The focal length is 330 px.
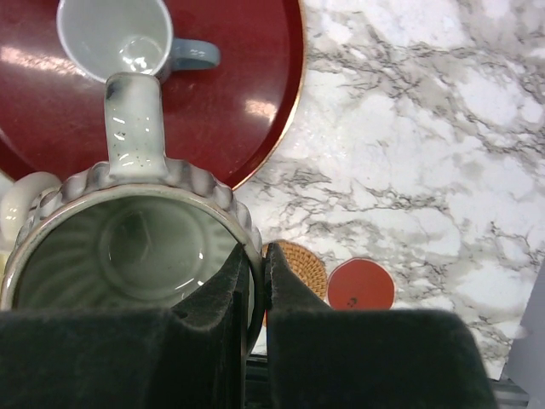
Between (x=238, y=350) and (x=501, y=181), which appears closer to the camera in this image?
(x=238, y=350)

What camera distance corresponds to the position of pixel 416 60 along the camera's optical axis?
1.104ft

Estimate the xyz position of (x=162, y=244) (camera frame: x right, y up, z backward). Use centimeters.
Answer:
(-5.3, -1.8, -15.6)

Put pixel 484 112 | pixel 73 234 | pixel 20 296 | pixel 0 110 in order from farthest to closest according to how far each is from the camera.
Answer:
pixel 484 112
pixel 0 110
pixel 73 234
pixel 20 296

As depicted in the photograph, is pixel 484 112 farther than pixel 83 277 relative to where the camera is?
Yes

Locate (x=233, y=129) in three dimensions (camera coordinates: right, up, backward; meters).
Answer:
(-0.040, 0.074, -0.320)

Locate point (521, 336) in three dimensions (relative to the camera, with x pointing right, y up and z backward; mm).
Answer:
(320, -168, -428)

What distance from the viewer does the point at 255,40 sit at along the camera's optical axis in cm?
30.7

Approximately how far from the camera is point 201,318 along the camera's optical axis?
2.77 inches

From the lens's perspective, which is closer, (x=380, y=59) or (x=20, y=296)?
(x=20, y=296)

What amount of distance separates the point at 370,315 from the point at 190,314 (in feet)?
0.166

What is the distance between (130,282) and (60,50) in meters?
0.244

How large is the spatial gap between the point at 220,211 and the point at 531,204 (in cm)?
42.4

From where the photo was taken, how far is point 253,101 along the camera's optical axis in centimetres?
31.8

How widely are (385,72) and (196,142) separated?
0.201 m

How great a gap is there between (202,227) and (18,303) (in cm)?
7.2

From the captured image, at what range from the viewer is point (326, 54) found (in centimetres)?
32.2

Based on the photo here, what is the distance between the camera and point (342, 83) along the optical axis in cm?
33.1

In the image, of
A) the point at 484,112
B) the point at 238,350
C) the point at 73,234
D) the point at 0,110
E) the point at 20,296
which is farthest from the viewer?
the point at 484,112

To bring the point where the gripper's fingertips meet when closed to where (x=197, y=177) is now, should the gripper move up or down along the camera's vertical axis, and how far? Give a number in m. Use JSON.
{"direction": "up", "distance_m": 0.030}

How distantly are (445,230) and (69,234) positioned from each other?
0.374 metres

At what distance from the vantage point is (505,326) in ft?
1.381

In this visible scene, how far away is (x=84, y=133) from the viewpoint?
301mm

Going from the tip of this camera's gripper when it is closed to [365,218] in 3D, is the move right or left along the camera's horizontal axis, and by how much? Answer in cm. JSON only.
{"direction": "right", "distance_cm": 10.4}

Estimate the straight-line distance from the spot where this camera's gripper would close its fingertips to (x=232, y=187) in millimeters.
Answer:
170

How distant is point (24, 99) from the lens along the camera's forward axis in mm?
289

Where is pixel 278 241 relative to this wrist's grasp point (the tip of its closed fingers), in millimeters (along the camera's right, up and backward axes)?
(9, -17, -204)
